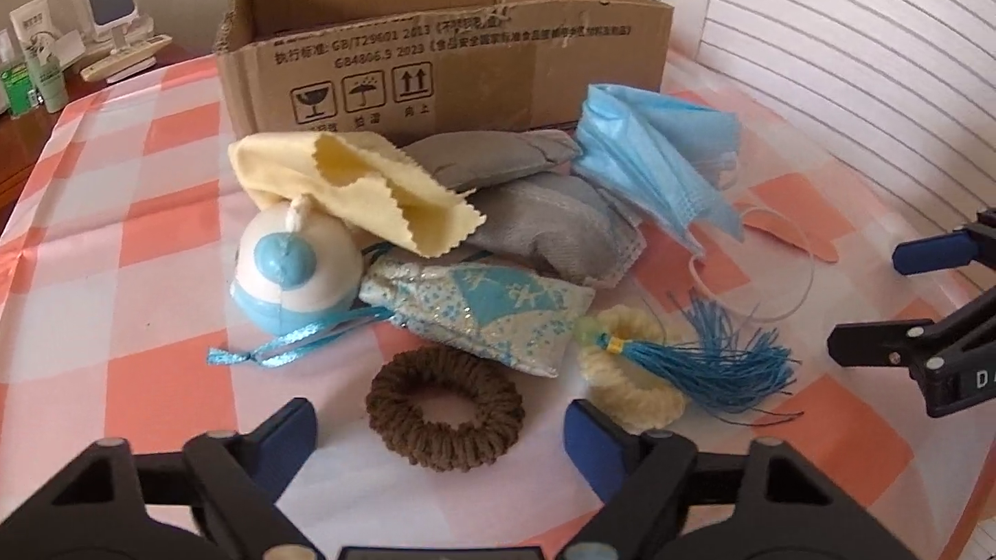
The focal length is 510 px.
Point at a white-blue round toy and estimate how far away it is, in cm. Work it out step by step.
Position in the image: (299, 260)
Edge pixels: (268, 207), (315, 321)
Apparent size = √((315 - 268)² + (321 - 207)²) = 123 px
True size ≈ 4.0 cm
Distance = focal length · true size / apparent size = 510 · 4.0 / 123 = 16.6 cm
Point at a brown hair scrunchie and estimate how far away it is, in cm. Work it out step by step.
Position in the image: (429, 443)
Edge pixels: (371, 385), (518, 434)
Apparent size = √((518 - 371)² + (434 - 385)²) = 155 px
True size ≈ 4.8 cm
Distance = focal length · true size / apparent size = 510 · 4.8 / 155 = 15.8 cm
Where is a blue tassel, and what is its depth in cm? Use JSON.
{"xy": [722, 375], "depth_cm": 15.6}
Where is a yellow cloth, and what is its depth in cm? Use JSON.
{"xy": [368, 183], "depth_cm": 16.3}
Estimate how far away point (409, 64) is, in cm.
22.7
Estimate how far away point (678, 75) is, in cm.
36.3
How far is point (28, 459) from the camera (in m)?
0.14
